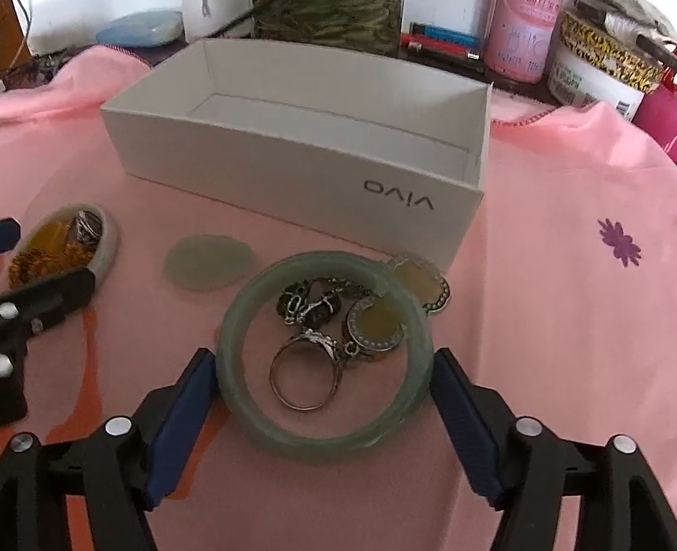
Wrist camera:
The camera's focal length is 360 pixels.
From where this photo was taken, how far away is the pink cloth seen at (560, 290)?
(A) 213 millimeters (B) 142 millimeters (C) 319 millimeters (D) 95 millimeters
(B)
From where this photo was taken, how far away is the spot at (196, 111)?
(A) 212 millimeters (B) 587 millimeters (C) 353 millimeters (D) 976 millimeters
(A)
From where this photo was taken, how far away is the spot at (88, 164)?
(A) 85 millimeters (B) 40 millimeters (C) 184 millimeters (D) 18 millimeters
(C)
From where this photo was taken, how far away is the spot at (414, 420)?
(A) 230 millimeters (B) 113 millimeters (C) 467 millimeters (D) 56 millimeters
(B)
